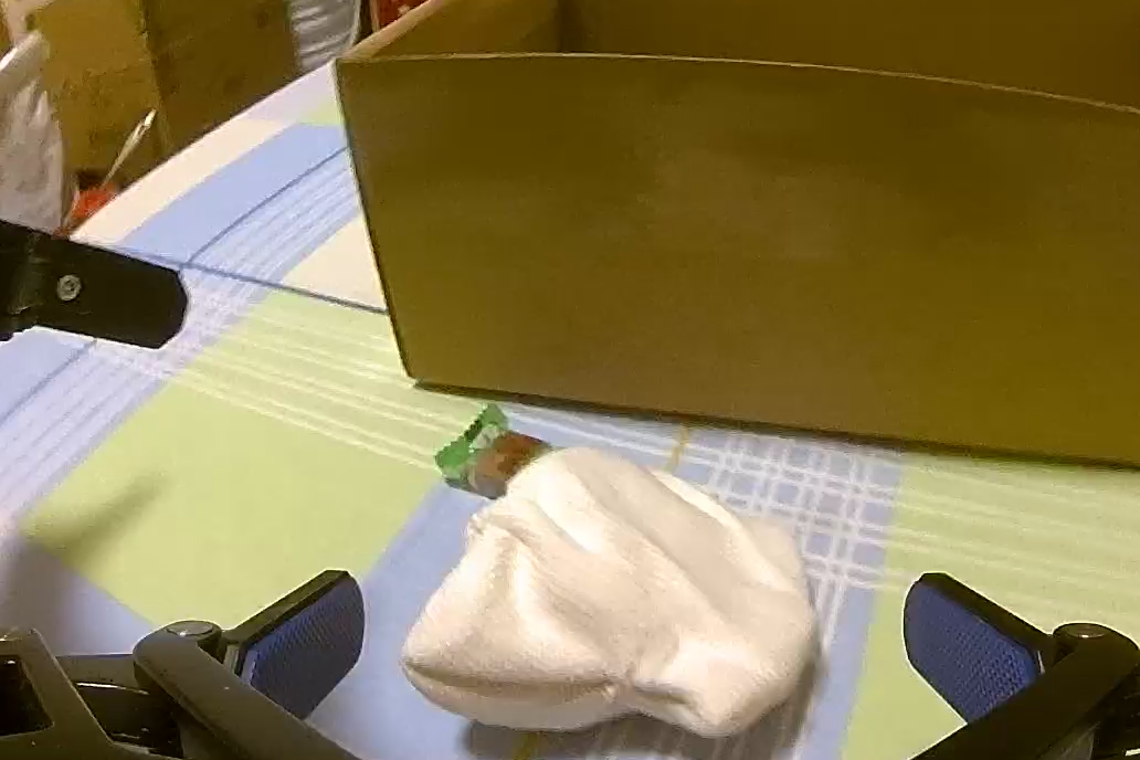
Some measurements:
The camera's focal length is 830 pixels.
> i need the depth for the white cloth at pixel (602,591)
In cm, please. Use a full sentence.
From the viewpoint of this photo, the white cloth at pixel (602,591) is 18.1 cm away.
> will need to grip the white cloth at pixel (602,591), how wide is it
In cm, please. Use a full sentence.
Side to side, the width of the white cloth at pixel (602,591) is about 8.3 cm.
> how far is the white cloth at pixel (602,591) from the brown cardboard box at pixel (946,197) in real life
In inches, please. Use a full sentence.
Between the brown cardboard box at pixel (946,197) and the white cloth at pixel (602,591), the distance is 5.4 in.
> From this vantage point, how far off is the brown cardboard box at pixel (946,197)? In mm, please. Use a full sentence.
The estimated depth of the brown cardboard box at pixel (946,197) from the camera is 212 mm.
